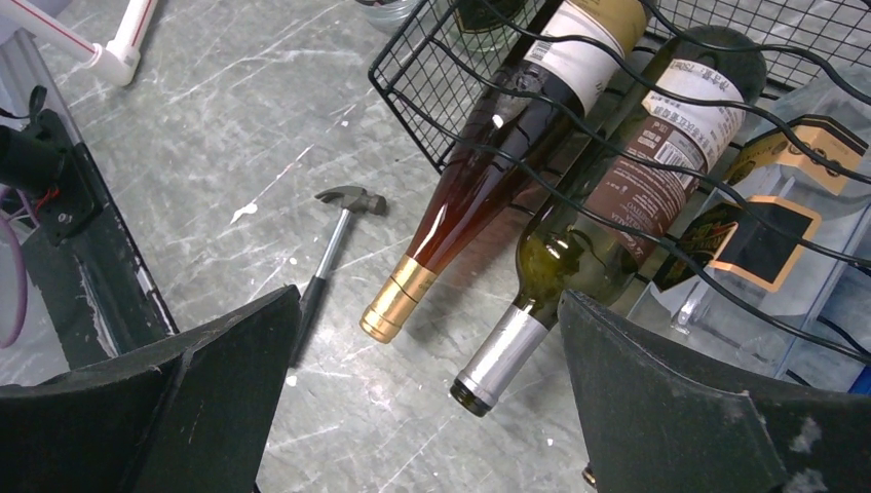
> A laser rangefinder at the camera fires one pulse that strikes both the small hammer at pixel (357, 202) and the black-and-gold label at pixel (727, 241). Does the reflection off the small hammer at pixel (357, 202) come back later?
yes
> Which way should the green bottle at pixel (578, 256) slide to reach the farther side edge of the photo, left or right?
left
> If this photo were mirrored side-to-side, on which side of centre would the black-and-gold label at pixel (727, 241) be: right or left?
left
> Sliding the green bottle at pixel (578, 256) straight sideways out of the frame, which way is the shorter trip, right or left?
right
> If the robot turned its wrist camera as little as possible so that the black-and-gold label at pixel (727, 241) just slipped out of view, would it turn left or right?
left
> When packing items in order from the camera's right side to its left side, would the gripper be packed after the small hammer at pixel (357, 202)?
no
